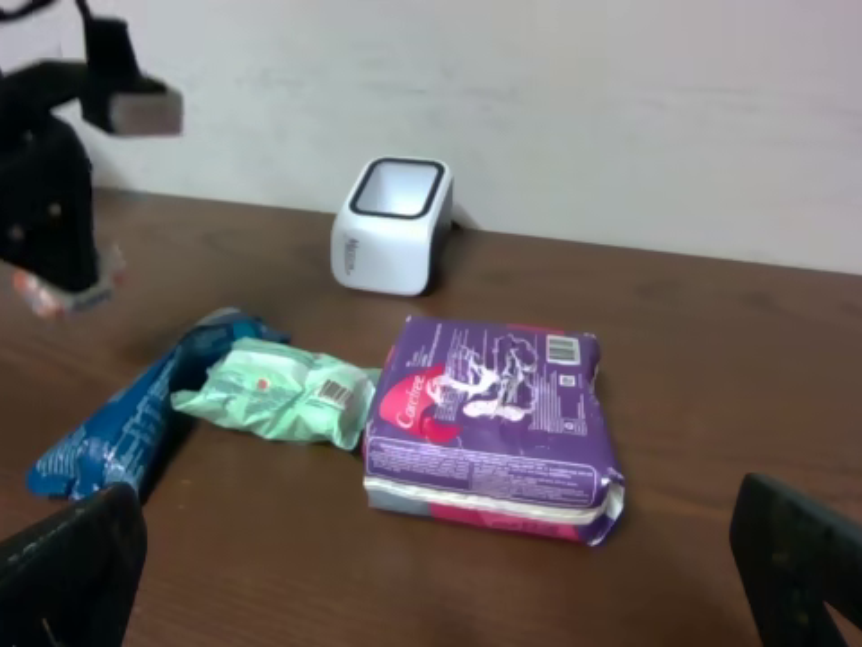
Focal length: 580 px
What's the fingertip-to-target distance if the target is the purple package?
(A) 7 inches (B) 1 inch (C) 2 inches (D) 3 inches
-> A
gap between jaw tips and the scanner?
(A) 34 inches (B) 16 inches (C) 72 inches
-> B
